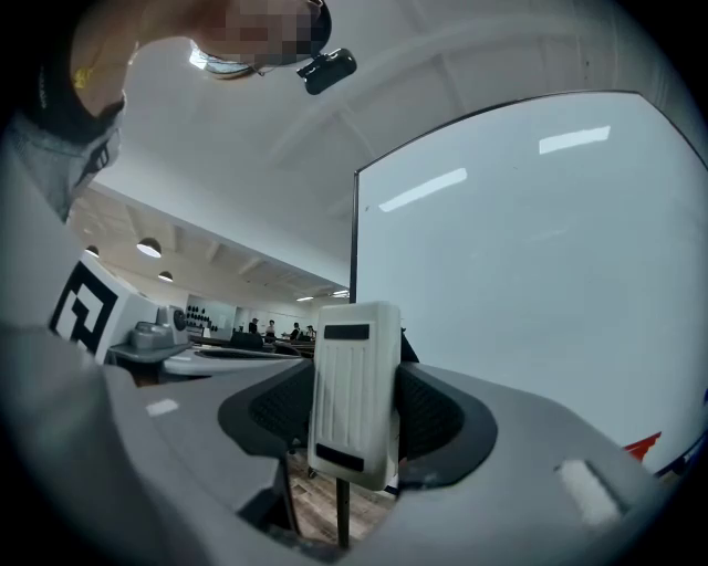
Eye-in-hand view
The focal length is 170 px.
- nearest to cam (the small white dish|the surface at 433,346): Small white dish not found
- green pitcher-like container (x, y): Can't see any green pitcher-like container
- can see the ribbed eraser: Yes
